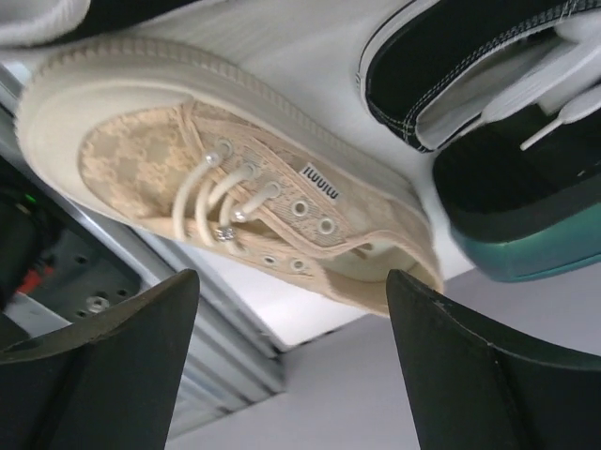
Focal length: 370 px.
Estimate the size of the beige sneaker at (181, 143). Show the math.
Actual size ~ 22.5 cm
Opposite edges: (27, 87), (430, 235)
Size in pixels = sqrt((430 - 27)**2 + (235 - 87)**2) = 429 px
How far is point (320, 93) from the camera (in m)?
0.218
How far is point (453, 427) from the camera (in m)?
0.087
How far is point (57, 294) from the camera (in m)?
0.274
